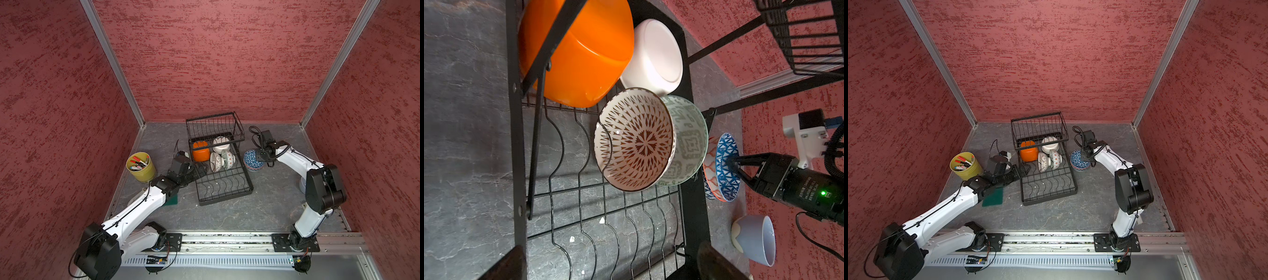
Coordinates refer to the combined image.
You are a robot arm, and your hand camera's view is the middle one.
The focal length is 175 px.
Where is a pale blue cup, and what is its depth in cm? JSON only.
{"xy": [754, 239], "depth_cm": 44.5}
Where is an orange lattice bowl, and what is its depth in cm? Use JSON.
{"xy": [712, 161], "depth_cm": 29.0}
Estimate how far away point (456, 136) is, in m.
0.17
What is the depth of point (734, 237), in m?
0.49
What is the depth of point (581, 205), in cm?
23.5
